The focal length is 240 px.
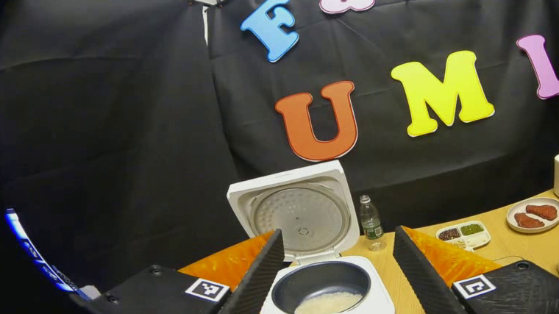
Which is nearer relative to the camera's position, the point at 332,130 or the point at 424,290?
the point at 424,290

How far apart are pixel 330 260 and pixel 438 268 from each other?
0.470 meters

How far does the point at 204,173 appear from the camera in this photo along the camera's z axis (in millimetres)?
890

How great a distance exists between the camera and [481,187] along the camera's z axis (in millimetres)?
603

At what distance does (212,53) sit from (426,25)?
3.031 feet

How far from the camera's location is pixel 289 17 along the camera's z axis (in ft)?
2.690

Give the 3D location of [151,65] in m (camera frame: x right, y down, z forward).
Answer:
(-0.535, -0.368, 0.762)

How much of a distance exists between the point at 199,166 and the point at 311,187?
595mm

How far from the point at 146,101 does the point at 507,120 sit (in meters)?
1.304

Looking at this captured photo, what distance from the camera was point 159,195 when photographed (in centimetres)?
75.6

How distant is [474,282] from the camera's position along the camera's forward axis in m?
0.055

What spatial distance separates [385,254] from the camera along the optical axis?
22.45 inches

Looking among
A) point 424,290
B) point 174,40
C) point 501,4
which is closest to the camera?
point 424,290

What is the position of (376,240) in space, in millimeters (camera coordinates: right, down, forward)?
(259, 283, 595)

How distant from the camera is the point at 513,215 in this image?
1.280ft

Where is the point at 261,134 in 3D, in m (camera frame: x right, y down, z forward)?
(-0.074, -0.098, 0.939)

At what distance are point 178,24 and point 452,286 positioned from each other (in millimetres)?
1181

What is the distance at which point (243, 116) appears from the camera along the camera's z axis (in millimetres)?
959

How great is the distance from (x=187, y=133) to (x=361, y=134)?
64.9cm

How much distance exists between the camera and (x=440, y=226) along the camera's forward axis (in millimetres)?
575

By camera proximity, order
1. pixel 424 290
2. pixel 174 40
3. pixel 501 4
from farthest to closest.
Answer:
pixel 174 40 > pixel 501 4 > pixel 424 290

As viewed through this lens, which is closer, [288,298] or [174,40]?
[288,298]

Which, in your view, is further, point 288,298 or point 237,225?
point 237,225
